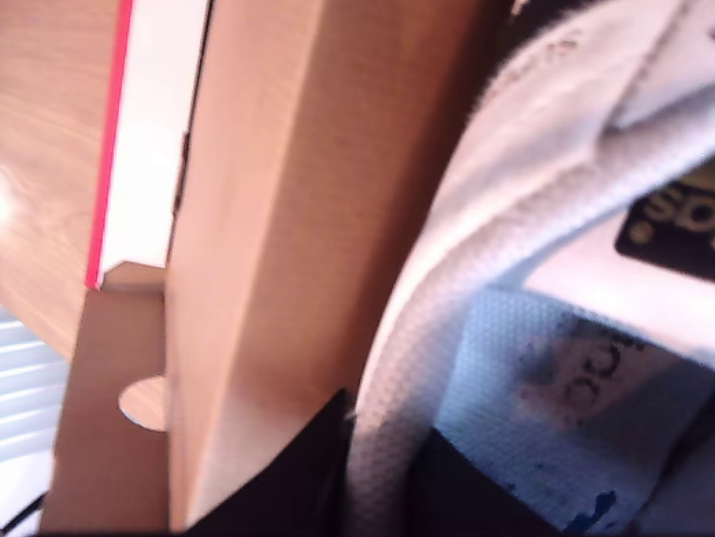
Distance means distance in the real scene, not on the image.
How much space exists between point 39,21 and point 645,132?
515 millimetres

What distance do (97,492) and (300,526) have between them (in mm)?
167

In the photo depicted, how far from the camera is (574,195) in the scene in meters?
0.071

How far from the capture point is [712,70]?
65 mm

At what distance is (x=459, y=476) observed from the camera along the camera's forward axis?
9.2cm

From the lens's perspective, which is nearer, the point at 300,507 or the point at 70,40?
the point at 300,507

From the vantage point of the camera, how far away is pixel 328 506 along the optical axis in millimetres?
91

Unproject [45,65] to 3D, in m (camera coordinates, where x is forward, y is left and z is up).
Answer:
(0.470, 0.233, 0.152)

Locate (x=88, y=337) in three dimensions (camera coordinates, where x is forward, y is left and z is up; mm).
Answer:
(296, 128, -33)

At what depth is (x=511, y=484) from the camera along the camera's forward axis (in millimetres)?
133

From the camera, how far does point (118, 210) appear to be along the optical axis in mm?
332

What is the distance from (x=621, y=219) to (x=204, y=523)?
6.3cm

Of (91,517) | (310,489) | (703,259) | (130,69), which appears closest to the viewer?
(703,259)

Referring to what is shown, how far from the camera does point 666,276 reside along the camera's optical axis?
6.9 cm

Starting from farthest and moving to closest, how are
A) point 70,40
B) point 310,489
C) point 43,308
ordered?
point 43,308 > point 70,40 > point 310,489

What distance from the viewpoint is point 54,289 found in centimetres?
49.1

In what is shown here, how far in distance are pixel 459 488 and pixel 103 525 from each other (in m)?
0.162

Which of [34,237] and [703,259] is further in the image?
[34,237]

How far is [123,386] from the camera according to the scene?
0.269 metres

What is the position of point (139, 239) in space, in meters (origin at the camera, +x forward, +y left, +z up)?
(0.341, 0.119, 0.016)

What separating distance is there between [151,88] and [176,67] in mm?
16

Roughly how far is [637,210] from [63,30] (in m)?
0.476

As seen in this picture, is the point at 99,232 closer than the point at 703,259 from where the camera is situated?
No
